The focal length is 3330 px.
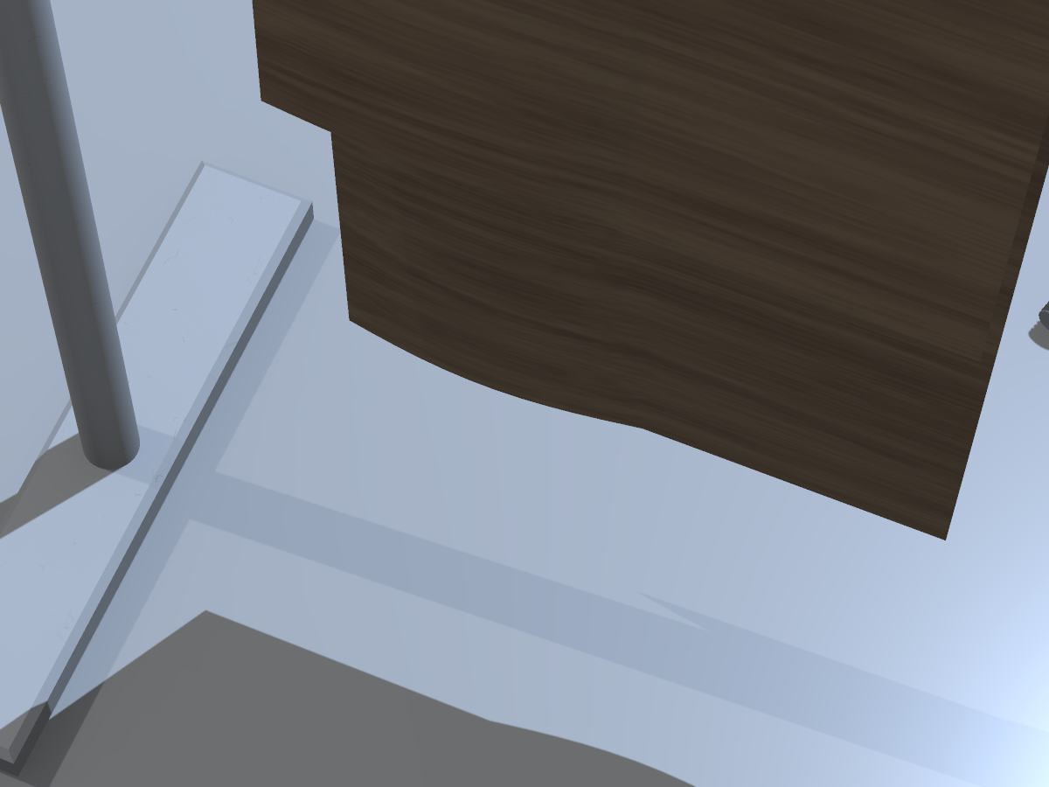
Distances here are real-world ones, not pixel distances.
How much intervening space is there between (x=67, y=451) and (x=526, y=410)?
110 millimetres

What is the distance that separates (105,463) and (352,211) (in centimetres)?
13.9

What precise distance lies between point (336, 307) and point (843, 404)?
0.640 ft

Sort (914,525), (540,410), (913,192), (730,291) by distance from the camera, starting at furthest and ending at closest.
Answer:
(540,410)
(914,525)
(730,291)
(913,192)

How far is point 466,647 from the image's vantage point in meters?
0.77

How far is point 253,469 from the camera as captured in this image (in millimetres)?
792

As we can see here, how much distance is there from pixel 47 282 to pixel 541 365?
4.24 inches

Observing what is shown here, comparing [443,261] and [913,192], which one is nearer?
[913,192]

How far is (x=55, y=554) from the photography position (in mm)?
768

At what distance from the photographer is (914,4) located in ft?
1.61

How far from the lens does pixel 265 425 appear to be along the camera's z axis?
797mm

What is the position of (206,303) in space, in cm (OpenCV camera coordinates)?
(-7.6, -2.2, 79.9)

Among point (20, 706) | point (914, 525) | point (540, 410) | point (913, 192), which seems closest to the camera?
point (913, 192)

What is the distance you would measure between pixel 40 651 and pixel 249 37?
181 mm

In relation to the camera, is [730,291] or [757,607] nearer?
[730,291]

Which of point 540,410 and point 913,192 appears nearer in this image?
point 913,192

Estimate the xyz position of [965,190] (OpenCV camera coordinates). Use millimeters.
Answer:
(70, -32, 525)

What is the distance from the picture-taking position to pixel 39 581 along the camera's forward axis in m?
0.76

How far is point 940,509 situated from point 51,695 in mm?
212

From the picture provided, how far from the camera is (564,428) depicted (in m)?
0.80

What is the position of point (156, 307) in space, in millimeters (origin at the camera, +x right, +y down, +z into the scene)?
(-88, -21, 798)

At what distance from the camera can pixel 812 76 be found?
20.31 inches

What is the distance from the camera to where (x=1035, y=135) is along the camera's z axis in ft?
1.66
